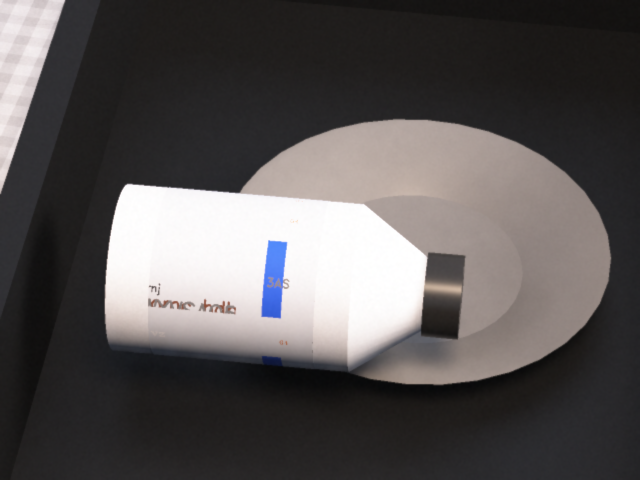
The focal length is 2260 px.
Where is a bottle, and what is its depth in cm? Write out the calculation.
Position in the image: (269, 280)
Edge pixels: (107, 265), (461, 297)
Size in pixels = √((461 - 107)² + (297 - 265)²) = 355 px
Actual size ≈ 12.3 cm
Distance from the camera = focal length × actual size / size in pixels = 2260 × 12.3 / 355 = 78.3 cm
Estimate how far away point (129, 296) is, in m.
0.779
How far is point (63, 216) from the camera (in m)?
0.845
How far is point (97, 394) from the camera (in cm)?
82.3
